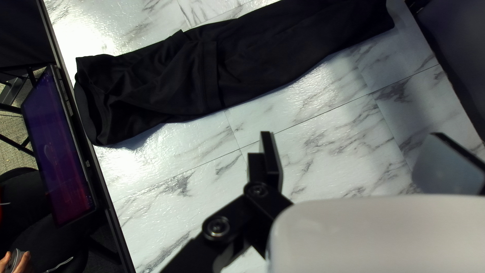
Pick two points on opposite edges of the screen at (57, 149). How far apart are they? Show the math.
Physical size ≈ 35.8 cm
Endpoints: (37, 80), (78, 218)
Size in pixels = sqrt((78 - 37)^2 + (218 - 80)^2) = 144 px
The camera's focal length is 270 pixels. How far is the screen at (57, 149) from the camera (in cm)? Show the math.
Distance from the camera = focal length * physical size / size in pixels = 270 * 35.8 / 144 = 67.1 cm
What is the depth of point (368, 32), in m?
0.572
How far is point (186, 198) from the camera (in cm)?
57.7
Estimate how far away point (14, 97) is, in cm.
152.5
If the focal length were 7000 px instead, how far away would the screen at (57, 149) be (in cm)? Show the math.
Distance from the camera = focal length * physical size / size in pixels = 7000 * 35.8 / 144 = 1740.3 cm
